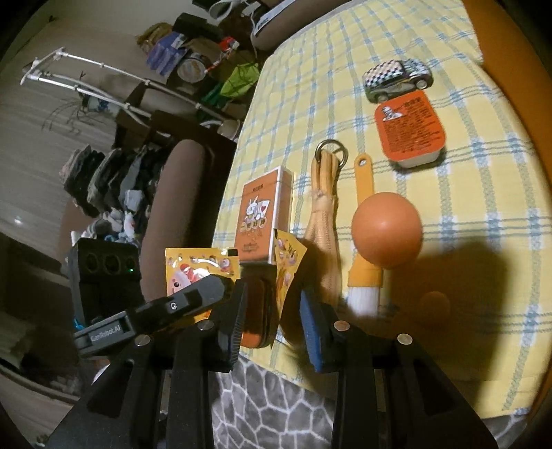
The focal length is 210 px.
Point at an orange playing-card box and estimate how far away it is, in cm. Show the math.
Position in the image: (265, 204)
Opposite edges: (257, 261), (271, 170)
Size in the image = √((271 − 257)² + (261 − 170)²) = 92 px
Actual size ≈ 8.3 cm
Distance = focal length × actual size / size in the image = 210 × 8.3 / 92 = 18.9 cm
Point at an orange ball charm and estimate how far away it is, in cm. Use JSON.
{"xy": [386, 228], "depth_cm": 8.7}
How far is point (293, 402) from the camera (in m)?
0.121
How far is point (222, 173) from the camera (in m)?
0.790
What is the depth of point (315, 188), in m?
0.151
